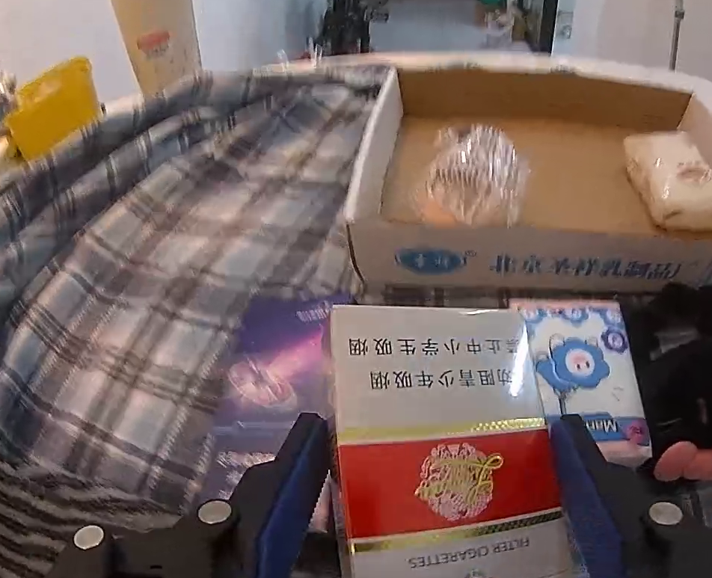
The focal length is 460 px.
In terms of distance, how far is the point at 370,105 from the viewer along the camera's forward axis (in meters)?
0.360

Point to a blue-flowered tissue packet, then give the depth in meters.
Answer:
[579,363], 0.155 meters

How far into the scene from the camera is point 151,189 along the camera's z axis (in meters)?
0.288

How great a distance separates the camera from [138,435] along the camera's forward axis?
0.609ft

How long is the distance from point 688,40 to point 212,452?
1.738 meters

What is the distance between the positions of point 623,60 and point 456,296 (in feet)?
4.985

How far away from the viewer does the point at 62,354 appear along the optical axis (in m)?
0.221

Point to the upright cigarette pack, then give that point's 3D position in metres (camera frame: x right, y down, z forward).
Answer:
(441, 464), at (0.019, 0.040, 0.099)

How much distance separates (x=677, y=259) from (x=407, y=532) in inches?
6.80

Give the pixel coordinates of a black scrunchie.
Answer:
(703,382)

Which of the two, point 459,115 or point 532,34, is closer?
point 459,115

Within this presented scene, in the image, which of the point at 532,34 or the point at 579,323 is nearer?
the point at 579,323

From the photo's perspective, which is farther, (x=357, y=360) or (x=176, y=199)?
(x=176, y=199)

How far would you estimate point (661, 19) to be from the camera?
3.503ft

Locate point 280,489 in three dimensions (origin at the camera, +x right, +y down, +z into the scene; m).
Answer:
(-0.016, 0.039, 0.085)

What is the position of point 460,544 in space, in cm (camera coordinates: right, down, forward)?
(2.2, 5.9, 9.2)

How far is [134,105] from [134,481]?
10.34 inches

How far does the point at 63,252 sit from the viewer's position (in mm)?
254

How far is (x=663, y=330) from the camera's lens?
181 millimetres

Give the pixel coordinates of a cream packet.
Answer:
(677, 180)

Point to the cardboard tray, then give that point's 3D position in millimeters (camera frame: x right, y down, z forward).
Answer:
(561, 259), at (90, -14, 189)

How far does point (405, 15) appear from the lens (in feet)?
9.884
